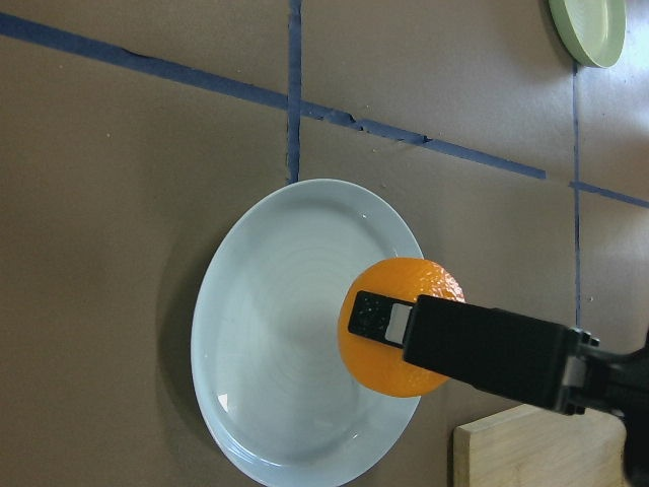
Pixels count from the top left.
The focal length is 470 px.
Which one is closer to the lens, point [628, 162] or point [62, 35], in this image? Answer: point [62, 35]
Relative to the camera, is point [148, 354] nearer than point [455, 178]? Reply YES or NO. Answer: YES.
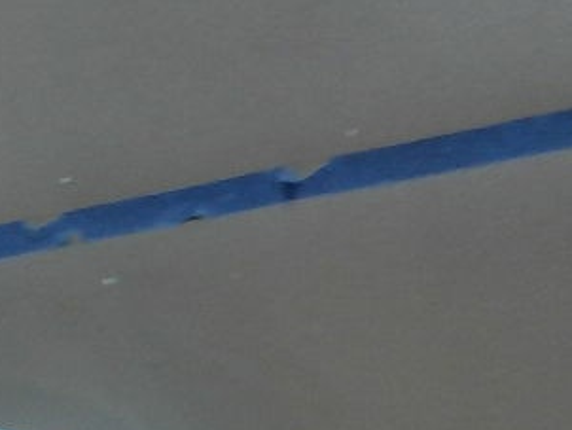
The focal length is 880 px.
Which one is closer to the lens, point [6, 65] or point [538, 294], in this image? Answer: point [538, 294]
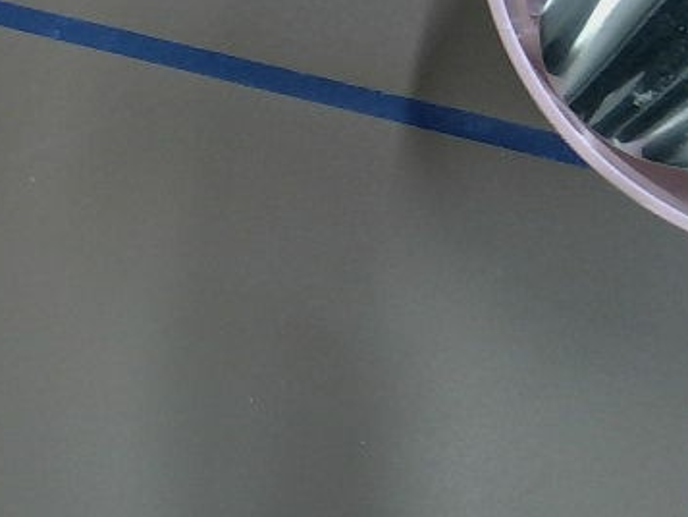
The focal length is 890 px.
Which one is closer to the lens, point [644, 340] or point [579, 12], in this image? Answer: point [579, 12]
